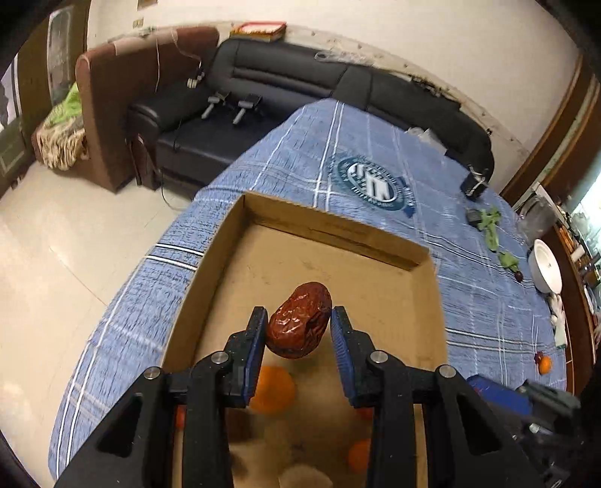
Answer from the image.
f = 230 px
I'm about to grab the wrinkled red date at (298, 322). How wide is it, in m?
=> about 0.027 m
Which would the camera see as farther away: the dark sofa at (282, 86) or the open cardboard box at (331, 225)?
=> the dark sofa
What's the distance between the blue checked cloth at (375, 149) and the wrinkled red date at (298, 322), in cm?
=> about 41.4 cm
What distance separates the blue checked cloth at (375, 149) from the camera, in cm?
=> about 40.8 cm
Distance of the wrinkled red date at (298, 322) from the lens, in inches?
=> about 4.0 in
